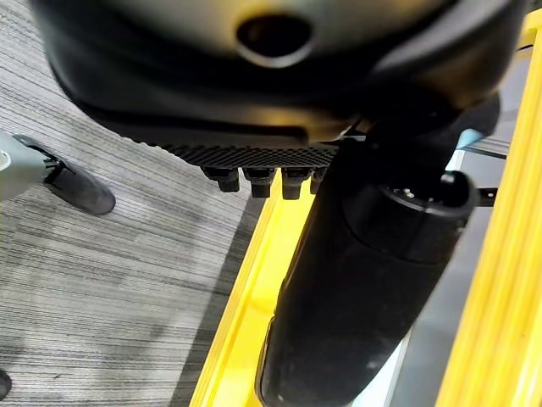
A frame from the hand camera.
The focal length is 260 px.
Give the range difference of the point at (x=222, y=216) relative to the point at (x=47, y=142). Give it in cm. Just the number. 20.2
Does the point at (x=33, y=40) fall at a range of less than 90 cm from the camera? yes
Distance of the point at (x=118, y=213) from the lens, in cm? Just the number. 53.4
